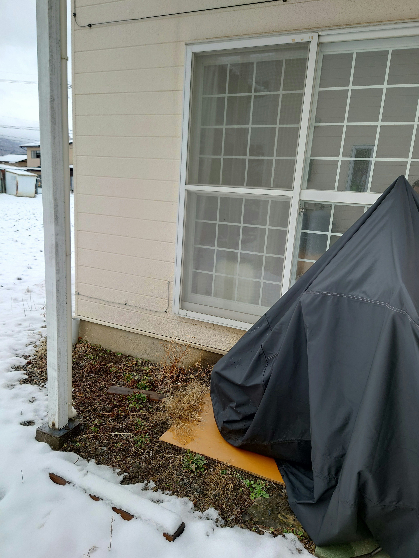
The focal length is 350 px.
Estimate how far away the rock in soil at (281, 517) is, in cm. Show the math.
Opposite edges: (283, 490), (307, 538)
Real size ~ 26.3 cm
Size in the image = sqrt((307 - 283)**2 + (538 - 490)**2) = 54 px
Distance from the camera = focal length * real size / size in the image = 350 * 26.3 / 54 = 170.5 cm
